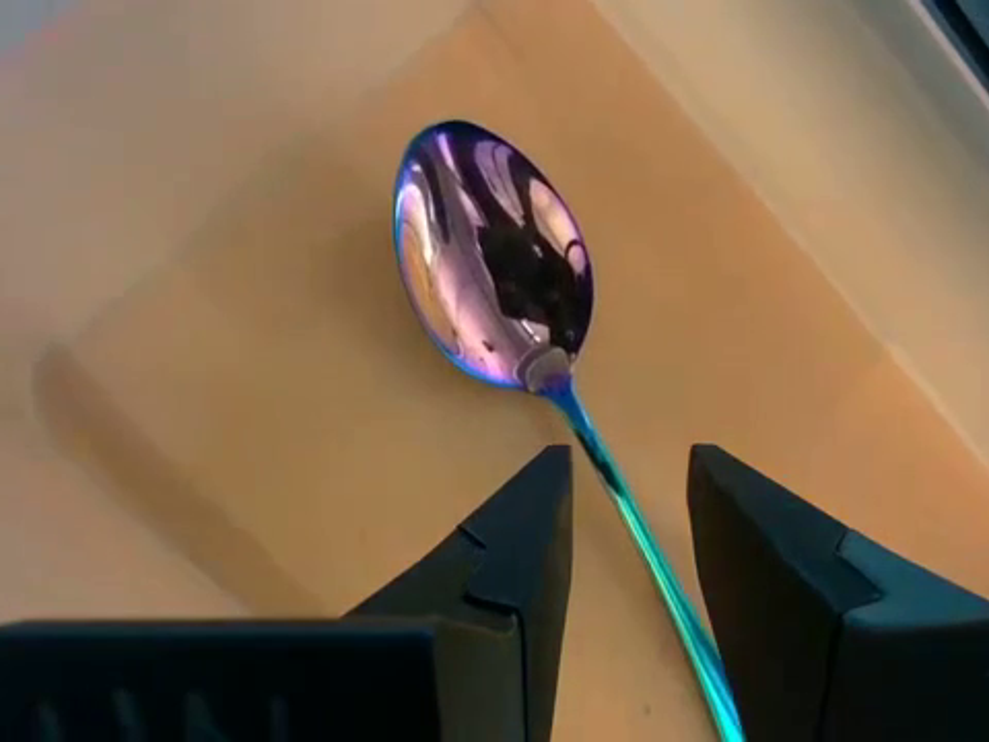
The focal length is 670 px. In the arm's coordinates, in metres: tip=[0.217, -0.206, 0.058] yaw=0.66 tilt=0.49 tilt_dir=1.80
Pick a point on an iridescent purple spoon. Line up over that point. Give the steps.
Iridescent purple spoon: pixel (497, 252)
Where the gripper would land: (567, 461)
Offset right in the picture ~ -0.022 m
Offset up in the picture ~ 0.045 m
Picture right, in the arm's axes = (cos(yaw), sin(yaw)) = (cos(0.66), sin(0.66)) = (0.790, 0.613)
Picture up, in the arm's axes = (-sin(yaw), cos(yaw)) = (-0.613, 0.790)
Move = offset right * picture right + offset up * picture up = -0.022 * (0.790, 0.613) + 0.045 * (-0.613, 0.790) = (-0.045, 0.022) m
New position = tip + move = (0.217, -0.206) + (-0.045, 0.022) = (0.172, -0.184) m
Distance to move = sqrt((-0.045)**2 + 0.022**2) = 0.050 m
Lined up before the move (within 0.02 m)? 0.050 >= 0.02, so no
